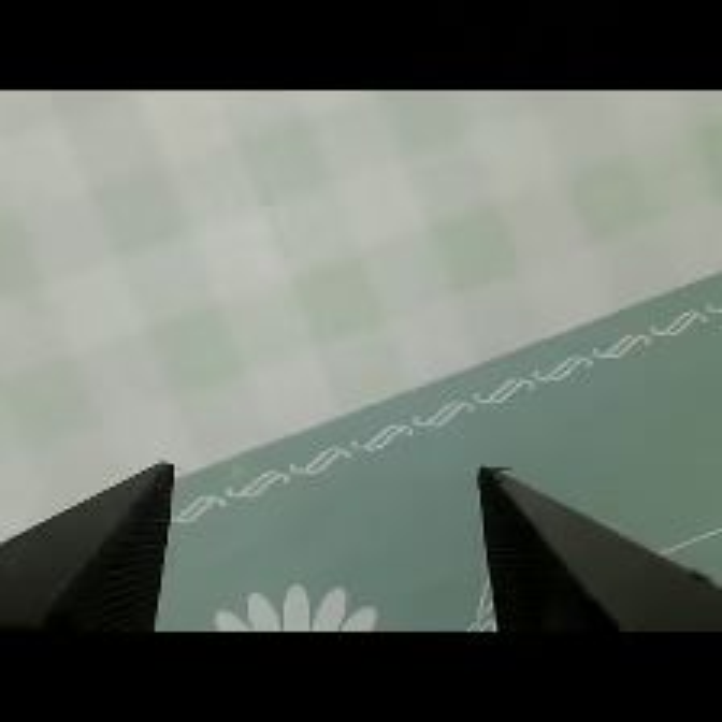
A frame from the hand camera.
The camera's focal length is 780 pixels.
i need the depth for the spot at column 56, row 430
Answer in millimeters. It's roughly 383 millimeters from the lens.
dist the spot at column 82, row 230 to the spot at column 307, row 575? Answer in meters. I'd say 0.207 meters.
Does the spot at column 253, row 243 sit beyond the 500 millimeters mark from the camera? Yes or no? No.
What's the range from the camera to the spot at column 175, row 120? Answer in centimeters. Depth: 39.1 centimeters.
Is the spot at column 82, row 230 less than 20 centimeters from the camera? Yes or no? No.
